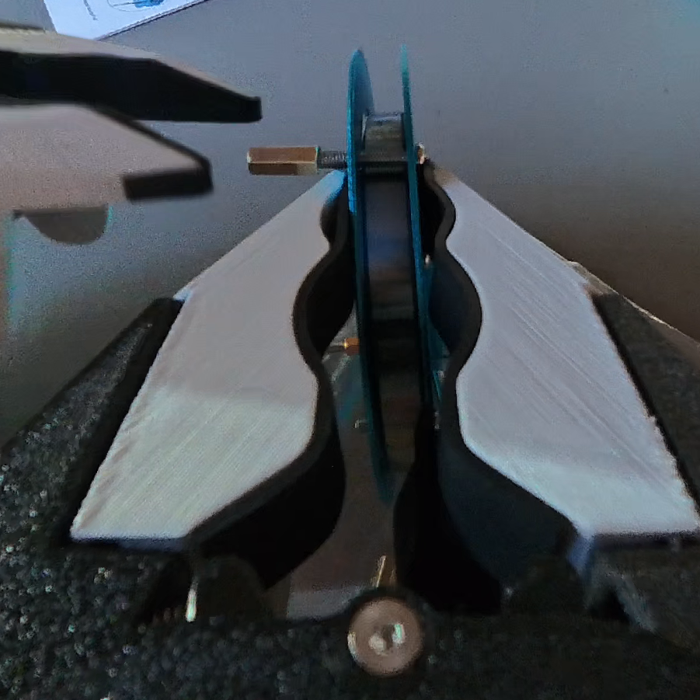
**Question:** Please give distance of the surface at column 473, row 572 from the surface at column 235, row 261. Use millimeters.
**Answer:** 132 mm

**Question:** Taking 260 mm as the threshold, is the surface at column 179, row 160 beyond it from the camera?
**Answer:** no

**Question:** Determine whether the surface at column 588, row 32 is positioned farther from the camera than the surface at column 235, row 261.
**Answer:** yes

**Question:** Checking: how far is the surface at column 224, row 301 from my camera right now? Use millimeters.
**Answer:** 95 mm

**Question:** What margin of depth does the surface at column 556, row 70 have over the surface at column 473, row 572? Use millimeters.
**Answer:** 92 mm

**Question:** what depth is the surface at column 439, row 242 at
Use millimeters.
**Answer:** 104 mm

